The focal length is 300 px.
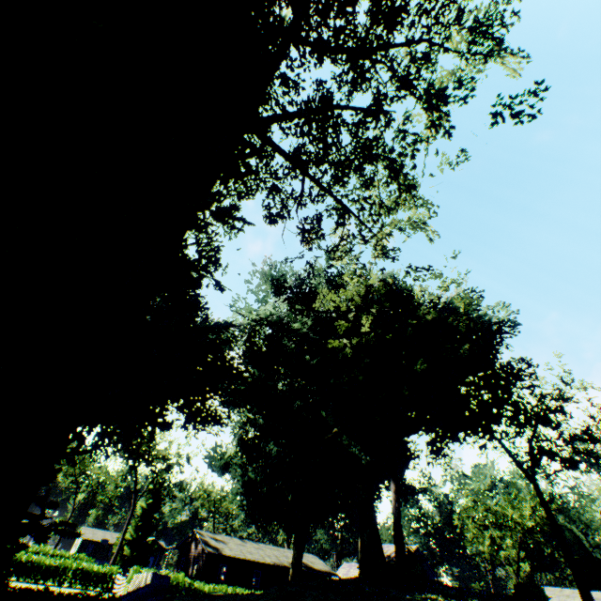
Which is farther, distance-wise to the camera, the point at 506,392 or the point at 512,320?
the point at 512,320

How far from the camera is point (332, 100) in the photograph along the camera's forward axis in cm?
852

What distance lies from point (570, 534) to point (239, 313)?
93369 mm

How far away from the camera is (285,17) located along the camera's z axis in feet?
46.6

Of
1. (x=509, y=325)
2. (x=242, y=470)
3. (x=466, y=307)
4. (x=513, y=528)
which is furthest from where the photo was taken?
(x=513, y=528)

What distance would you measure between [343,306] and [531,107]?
22.6m

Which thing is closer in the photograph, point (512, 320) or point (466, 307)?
point (466, 307)

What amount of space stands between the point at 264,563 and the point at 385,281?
40734 millimetres

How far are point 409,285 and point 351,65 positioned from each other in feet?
71.2

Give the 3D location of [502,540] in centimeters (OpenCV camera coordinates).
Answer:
(5329, 6318, 7912)

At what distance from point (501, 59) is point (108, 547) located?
353 feet

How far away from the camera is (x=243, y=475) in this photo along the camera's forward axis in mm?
36719

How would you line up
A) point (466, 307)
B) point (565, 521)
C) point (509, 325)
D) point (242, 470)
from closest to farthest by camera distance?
1. point (466, 307)
2. point (509, 325)
3. point (242, 470)
4. point (565, 521)

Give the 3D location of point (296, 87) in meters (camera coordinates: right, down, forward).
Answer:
(-0.12, -5.91, 8.34)

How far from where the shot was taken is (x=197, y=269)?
23.6ft

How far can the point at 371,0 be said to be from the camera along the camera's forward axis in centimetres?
642

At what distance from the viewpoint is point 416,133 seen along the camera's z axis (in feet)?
24.2

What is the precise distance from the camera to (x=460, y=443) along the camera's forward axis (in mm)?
32312

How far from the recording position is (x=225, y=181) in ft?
32.1

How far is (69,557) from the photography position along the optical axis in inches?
1853

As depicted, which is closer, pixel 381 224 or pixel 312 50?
pixel 312 50

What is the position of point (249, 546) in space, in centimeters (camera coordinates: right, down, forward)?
(-730, 3504, 4288)

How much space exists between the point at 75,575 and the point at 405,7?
48870mm
